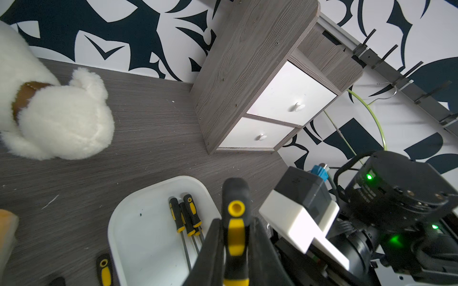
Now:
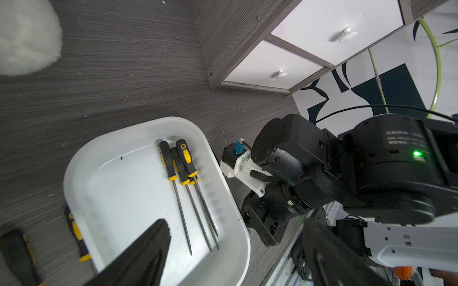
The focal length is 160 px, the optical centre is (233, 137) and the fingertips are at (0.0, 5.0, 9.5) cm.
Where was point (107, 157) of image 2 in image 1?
[129, 214]
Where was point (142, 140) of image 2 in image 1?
[157, 198]
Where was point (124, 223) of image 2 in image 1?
[140, 274]
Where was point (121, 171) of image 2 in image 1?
[140, 225]
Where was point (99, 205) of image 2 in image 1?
[122, 256]
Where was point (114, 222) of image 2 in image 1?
[132, 273]
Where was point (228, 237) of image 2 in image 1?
out of view
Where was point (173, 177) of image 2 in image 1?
[181, 229]
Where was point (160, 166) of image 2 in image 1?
[170, 220]
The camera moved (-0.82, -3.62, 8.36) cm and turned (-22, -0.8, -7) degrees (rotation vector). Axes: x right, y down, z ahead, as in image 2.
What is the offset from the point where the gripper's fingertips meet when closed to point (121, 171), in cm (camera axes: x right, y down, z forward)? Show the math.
Same point in image 1: (140, 225)
Lens distortion: small
Without the rotation = (140, 225) rotated by (22, 0.8, 7) degrees = (147, 146)
Shift in x = 147 - 121 = 26 px
Pixels from centre = 147 - 233 = -86 px
Depth = (focal length * move right - pixels from centre * move ahead) / shift = (160 * (-0.82) - (-86) * 8.36) / 26 = (-131.2 - (-718.96)) / 26 = 587.76 / 26 = 22.6 cm
Right of the camera: about -15.9 cm
Down from the camera: about 4.5 cm
Offset = (right, down, depth) - fingertips = (-15.9, 4.5, 22.6) - (0.0, 5.0, 9.5) = (-15.9, -0.5, 13.1) cm
Between the fingers? no
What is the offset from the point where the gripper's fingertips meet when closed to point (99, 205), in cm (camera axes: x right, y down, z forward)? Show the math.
Same point in image 1: (122, 256)
Lens distortion: small, but non-square pixels can throw off triangulation
Estimated depth: about 19.9 cm
Right of the camera: about -16.6 cm
Down from the camera: about 8.0 cm
Offset = (right, down, depth) - fingertips = (-16.6, 8.0, 19.9) - (0.0, 5.0, 9.5) = (-16.6, 3.0, 10.4) cm
Between the fingers? no
